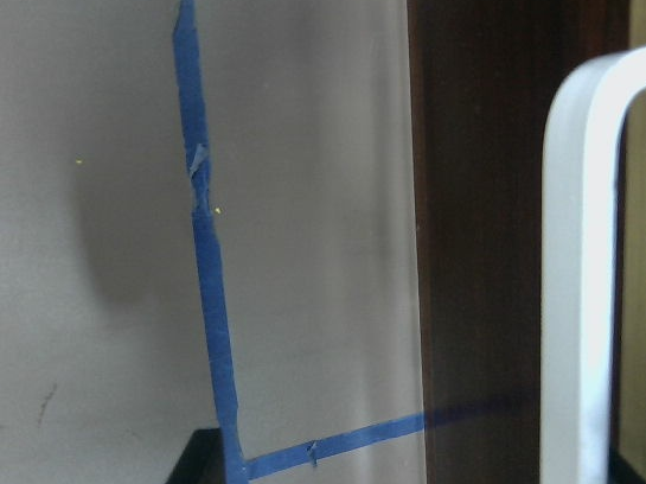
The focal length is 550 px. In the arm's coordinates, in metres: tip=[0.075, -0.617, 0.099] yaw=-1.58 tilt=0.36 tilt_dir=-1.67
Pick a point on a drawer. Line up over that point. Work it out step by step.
Drawer: at (485, 191)
Spot straight below the gripper: (291, 334)
Offset right in the picture ≈ 0.058 m
Offset up in the picture ≈ 0.069 m
Picture right, in the arm's axes = (cos(yaw), sin(yaw)) = (cos(-1.58), sin(-1.58)) = (-0.009, -1.000)
Picture up, in the arm's axes = (-sin(yaw), cos(yaw)) = (1.000, -0.009)
Move = offset right × picture right + offset up × picture up = 0.058 × (-0.009, -1.000) + 0.069 × (1.000, -0.009) = (0.068, -0.059) m
New position = tip + move = (0.075, -0.617) + (0.068, -0.059) = (0.143, -0.676) m
Distance to move = √(0.068² + (-0.059)²) = 0.090 m
Lined up already (within 0.02 m)? 0.090 ≥ 0.02, so no
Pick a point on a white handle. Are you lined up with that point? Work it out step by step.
White handle: at (579, 285)
Spot straight below the gripper: (291, 334)
Offset right in the picture ≈ 0.033 m
Offset up in the picture ≈ 0.050 m
Picture right, in the arm's axes = (cos(yaw), sin(yaw)) = (cos(-1.58), sin(-1.58)) = (-0.009, -1.000)
Picture up, in the arm's axes = (-sin(yaw), cos(yaw)) = (1.000, -0.009)
Move = offset right × picture right + offset up × picture up = 0.033 × (-0.009, -1.000) + 0.050 × (1.000, -0.009) = (0.050, -0.033) m
New position = tip + move = (0.075, -0.617) + (0.050, -0.033) = (0.125, -0.650) m
Distance to move = √(0.050² + (-0.033)²) = 0.060 m
Lined up (within 0.02 m)? 0.060 ≥ 0.02, so no
